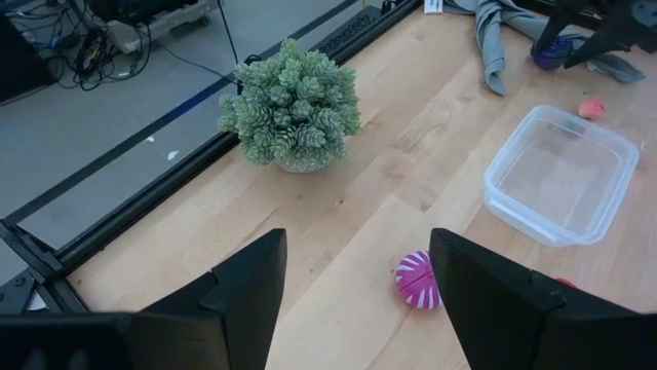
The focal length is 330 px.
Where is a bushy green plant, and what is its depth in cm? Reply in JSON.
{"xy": [293, 114], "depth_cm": 32.3}
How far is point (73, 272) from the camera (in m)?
0.353
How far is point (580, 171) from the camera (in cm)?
41.6
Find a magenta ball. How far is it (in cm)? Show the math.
Position in the image: (414, 272)
Opposite edges: (408, 255), (423, 308)
Size in pixels = sqrt((423 - 408)^2 + (308 - 255)^2) = 55 px
Actual size: about 4.9 cm
Depth = focal length * actual size / size in pixels = 330 * 4.9 / 55 = 29.4 cm
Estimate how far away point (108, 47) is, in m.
2.080
